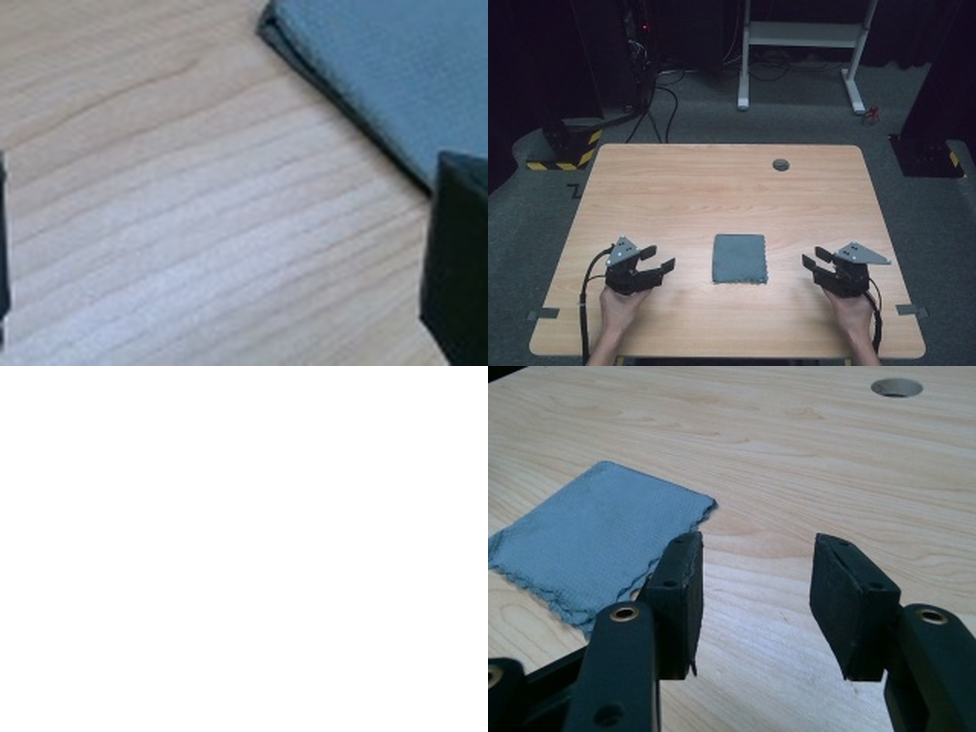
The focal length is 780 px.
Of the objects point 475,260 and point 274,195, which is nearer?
point 475,260

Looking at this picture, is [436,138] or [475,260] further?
[436,138]

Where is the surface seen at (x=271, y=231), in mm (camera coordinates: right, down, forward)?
(6, 12, 191)

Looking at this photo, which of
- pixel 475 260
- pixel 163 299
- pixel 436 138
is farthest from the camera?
pixel 436 138

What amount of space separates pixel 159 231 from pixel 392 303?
56 millimetres

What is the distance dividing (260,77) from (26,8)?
0.233ft

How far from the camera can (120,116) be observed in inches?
7.96

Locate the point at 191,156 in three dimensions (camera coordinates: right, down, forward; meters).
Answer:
(-0.014, -0.007, 0.200)

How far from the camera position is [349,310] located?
0.182 meters

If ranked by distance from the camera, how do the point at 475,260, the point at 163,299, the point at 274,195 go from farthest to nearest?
1. the point at 274,195
2. the point at 163,299
3. the point at 475,260

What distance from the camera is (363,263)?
0.192m

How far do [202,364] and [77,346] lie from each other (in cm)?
2.6

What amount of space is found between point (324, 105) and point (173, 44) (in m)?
0.047

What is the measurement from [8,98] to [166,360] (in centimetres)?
8.2

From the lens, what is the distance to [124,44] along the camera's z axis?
0.727 ft

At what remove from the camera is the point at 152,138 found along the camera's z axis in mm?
200

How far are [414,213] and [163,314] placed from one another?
7.6 cm

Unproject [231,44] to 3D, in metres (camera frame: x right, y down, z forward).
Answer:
(-0.004, -0.042, 0.235)

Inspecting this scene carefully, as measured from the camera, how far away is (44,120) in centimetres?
19.4

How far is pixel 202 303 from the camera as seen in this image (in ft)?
0.564

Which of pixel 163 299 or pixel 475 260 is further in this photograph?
pixel 163 299

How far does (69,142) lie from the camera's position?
0.192 metres

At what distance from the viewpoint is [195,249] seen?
0.593ft
